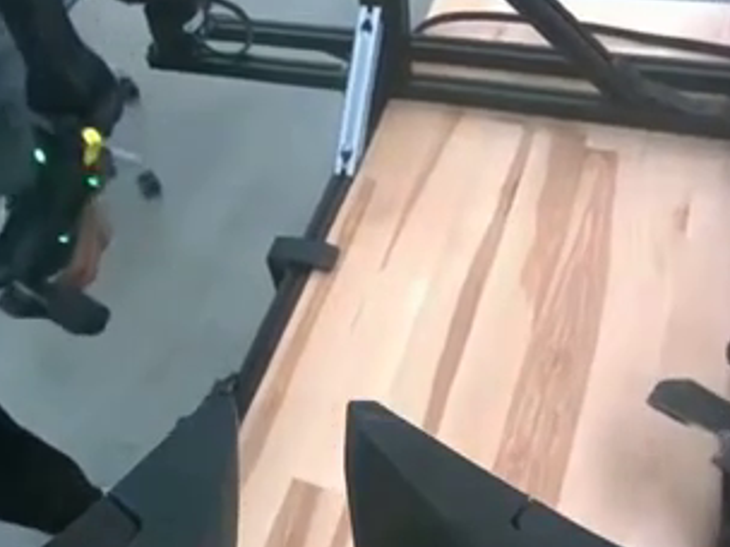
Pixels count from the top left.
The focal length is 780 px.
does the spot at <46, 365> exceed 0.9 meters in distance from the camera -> yes
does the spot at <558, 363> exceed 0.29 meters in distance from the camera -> yes
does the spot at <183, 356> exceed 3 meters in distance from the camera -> no
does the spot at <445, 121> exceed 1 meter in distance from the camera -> no
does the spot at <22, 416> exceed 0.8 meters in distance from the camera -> yes
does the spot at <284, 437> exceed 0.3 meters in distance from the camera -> yes
